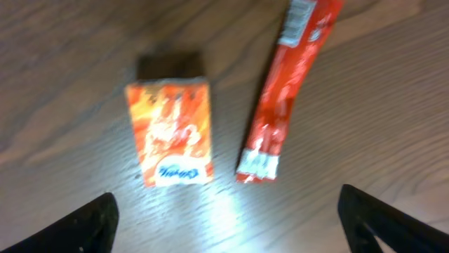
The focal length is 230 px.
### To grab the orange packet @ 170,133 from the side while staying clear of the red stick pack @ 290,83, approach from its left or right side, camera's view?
left

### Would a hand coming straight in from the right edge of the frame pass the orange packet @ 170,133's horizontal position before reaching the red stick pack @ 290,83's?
no

